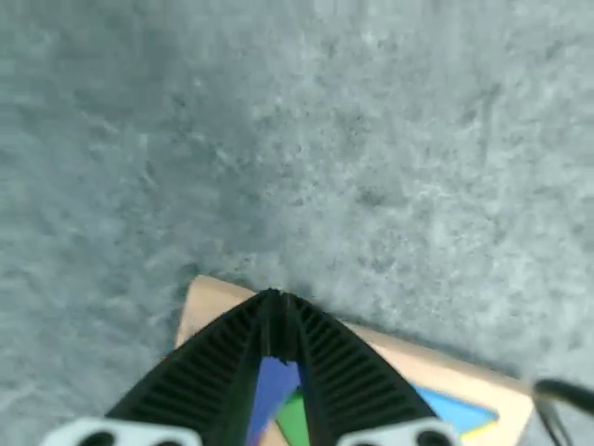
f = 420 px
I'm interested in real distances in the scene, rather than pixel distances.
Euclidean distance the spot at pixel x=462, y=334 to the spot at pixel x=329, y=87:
3.7 inches
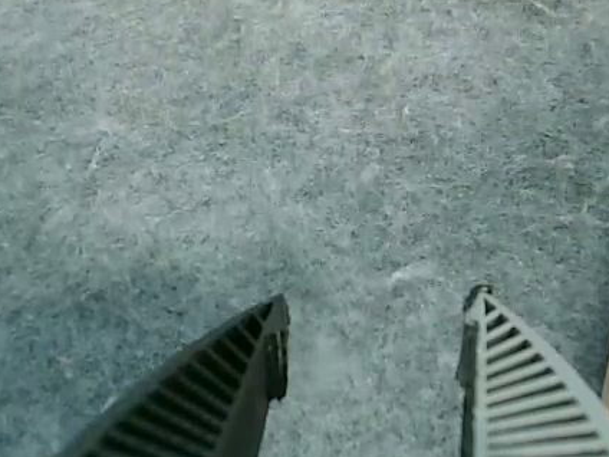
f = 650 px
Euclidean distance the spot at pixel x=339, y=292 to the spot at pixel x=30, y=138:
4.3 inches
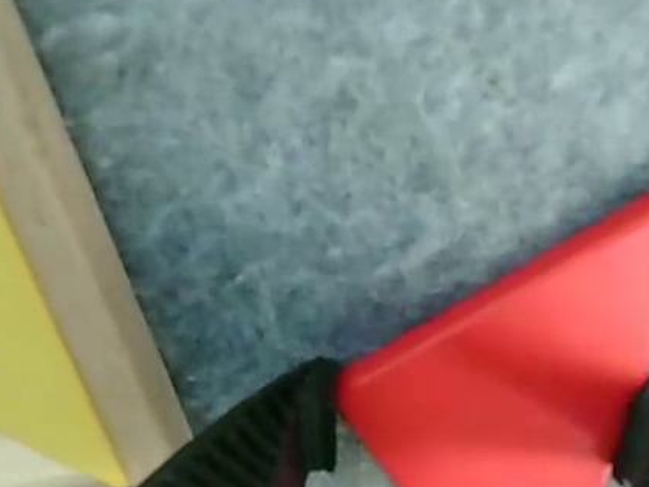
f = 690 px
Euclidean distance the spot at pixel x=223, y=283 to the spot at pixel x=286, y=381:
0.8 inches
